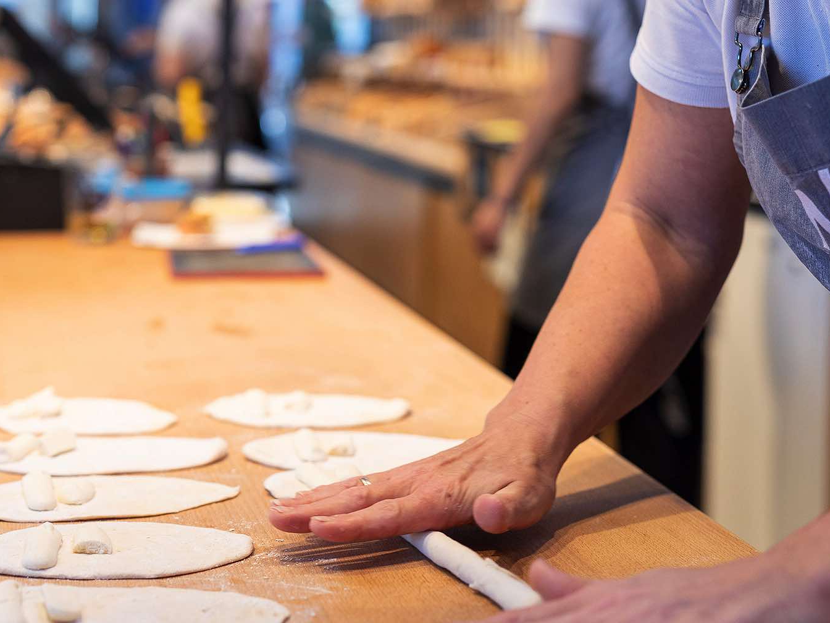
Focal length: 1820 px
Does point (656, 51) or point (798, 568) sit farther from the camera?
point (656, 51)
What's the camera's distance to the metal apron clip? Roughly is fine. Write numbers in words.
one hundred one centimetres
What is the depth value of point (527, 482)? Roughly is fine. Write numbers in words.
one hundred four centimetres
